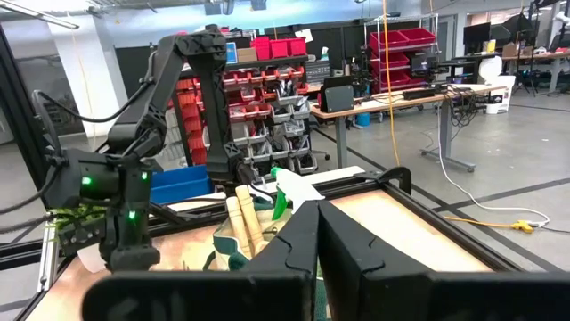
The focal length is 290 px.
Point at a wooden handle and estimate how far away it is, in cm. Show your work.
Position in the image: (242, 190)
Edges: (241, 185), (259, 242)
Apparent size = √((259 − 241)² + (242 − 185)²) = 60 px
Actual size ≈ 8.7 cm
Depth = focal length × actual size ÷ apparent size = 290 × 8.7 ÷ 60 = 42.0 cm
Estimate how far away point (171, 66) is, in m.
0.497
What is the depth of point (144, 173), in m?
0.427
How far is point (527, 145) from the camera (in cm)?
316.0
